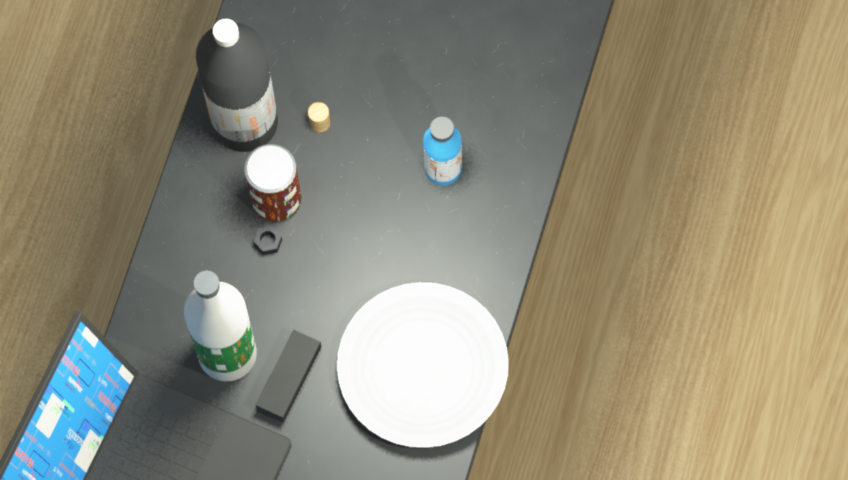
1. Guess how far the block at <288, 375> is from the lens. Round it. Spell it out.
three hundred fifty-nine centimetres
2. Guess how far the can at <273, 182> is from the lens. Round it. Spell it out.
three hundred fifty-seven centimetres
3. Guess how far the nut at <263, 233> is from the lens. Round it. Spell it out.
three hundred sixty-six centimetres
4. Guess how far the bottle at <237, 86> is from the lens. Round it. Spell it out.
three hundred forty-nine centimetres
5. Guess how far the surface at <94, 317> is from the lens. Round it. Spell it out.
four hundred forty-one centimetres
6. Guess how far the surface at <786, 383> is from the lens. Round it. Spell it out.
four hundred thirty-six centimetres
